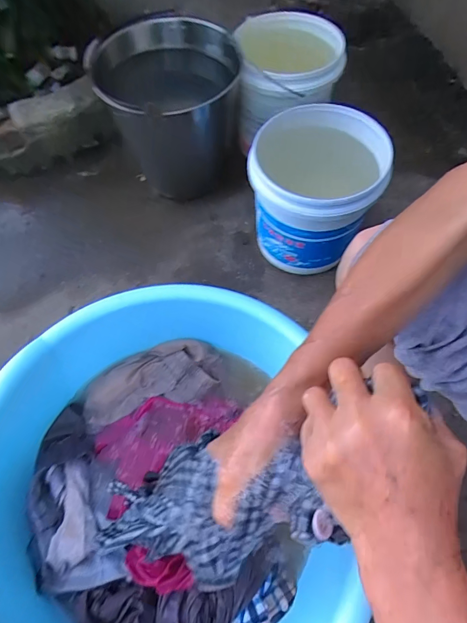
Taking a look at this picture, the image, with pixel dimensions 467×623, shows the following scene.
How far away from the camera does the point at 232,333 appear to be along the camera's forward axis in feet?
2.190

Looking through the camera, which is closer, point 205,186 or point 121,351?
point 121,351

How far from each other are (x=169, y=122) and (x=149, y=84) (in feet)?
0.721

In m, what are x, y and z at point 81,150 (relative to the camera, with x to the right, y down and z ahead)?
(-0.422, -0.447, 1.020)

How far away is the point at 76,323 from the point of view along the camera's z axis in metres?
0.595

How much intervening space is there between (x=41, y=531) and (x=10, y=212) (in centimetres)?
76.9

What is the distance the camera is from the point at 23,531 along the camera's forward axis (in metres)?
0.565

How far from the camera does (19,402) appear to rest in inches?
23.45

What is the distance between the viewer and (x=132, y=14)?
108.1 cm

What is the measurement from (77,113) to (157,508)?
959 millimetres

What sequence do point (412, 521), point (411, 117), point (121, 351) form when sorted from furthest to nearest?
point (411, 117) → point (121, 351) → point (412, 521)

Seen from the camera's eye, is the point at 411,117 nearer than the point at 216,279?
No

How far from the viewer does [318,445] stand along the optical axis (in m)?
0.230

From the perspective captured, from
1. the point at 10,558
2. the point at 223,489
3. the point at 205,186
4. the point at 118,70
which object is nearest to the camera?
the point at 223,489

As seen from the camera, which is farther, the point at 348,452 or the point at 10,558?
the point at 10,558

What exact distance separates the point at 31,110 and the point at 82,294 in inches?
18.98

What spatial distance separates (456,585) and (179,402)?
0.522m

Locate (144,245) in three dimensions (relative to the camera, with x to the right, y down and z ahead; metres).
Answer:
(-0.218, -0.162, 0.895)

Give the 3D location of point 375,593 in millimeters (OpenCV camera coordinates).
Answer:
(79, 158, 204)

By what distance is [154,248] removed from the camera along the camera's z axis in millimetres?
895

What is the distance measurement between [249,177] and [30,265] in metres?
0.558

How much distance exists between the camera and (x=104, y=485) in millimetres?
602

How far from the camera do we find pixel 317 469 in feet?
0.745
